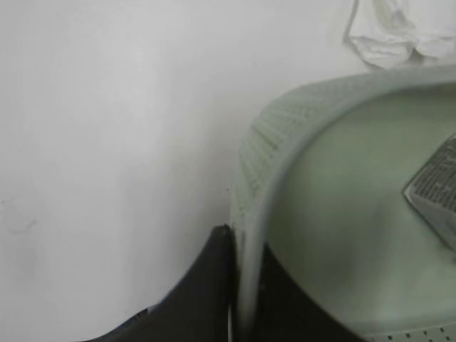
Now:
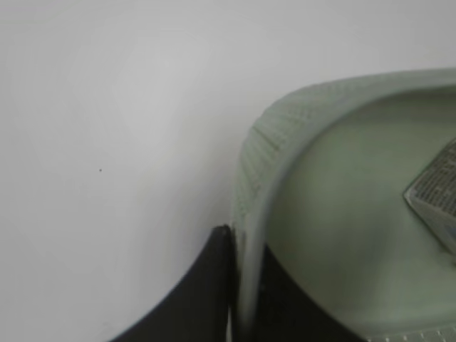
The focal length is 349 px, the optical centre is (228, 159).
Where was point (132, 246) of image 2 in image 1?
[17, 104]
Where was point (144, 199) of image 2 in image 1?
[23, 41]
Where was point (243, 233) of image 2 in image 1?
on the gripper
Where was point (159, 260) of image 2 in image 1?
[57, 122]
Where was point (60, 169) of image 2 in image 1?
out of view
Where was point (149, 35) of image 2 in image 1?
out of view
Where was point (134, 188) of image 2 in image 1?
[7, 27]
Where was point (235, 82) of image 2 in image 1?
out of view
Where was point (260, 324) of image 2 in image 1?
on the gripper
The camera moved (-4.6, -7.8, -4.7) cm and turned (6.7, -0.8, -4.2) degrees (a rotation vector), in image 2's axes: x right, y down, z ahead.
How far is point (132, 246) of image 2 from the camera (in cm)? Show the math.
Same point in image 1: (17, 104)
Lens distortion: small
Corrected for the turn = (17, 104) rotated by (-6.7, 0.8, 4.2) degrees = (29, 131)
Disparity in y = 131 - 246 = -115 px
Pixels from centre = 131 - 159 = -28 px
Depth = (focal length * move down - pixels from centre * move ahead) / disparity = (349 * (-7.8) - (-28) * (-4.7)) / (-115) = (-2722.2 - 131.6) / (-115) = -2853.8 / (-115) = 24.8 cm
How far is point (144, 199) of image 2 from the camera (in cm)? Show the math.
Same point in image 1: (23, 41)
Lens distortion: small
Corrected for the turn = (23, 41) rotated by (-6.7, 0.8, 4.2) degrees = (44, 72)
Disparity in y = 72 - 199 = -127 px
Pixels from centre = 72 - 159 = -87 px
Depth = (focal length * move down - pixels from centre * move ahead) / disparity = (349 * (-7.8) - (-87) * (-4.7)) / (-127) = (-2722.2 - 408.9) / (-127) = -3131.1 / (-127) = 24.7 cm
